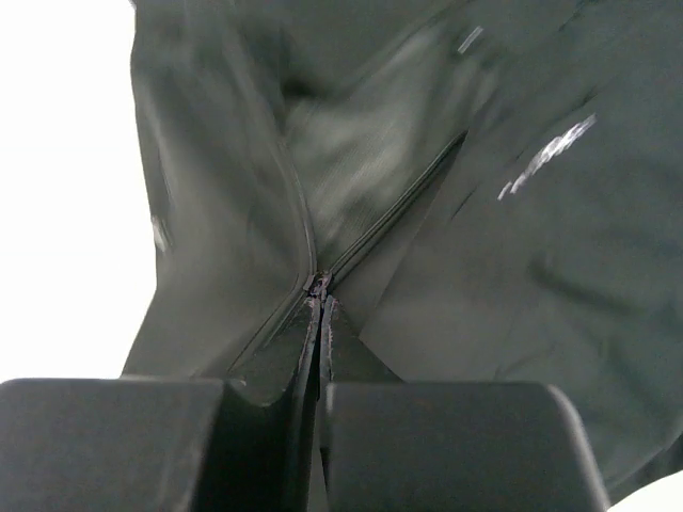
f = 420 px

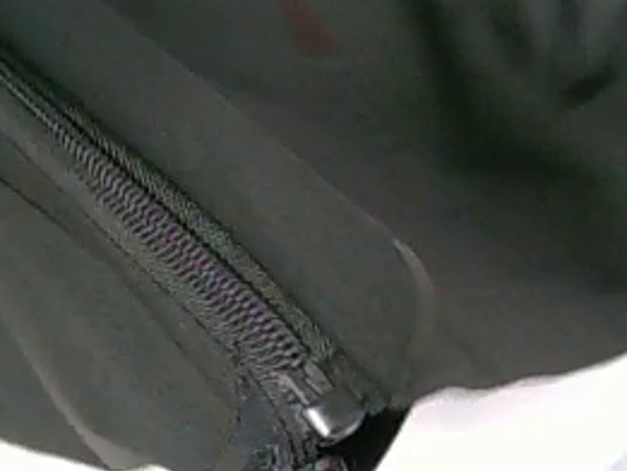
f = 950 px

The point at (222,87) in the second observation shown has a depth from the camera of 37.9 cm.
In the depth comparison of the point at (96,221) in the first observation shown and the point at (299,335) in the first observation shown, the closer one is the point at (299,335) in the first observation shown.
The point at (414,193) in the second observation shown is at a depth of 37.9 cm.
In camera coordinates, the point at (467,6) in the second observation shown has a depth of 37.0 cm.
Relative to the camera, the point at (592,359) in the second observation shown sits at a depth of 37.9 cm.
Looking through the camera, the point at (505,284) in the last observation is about 37.2 cm away.
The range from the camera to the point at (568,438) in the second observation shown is 39.1 cm.
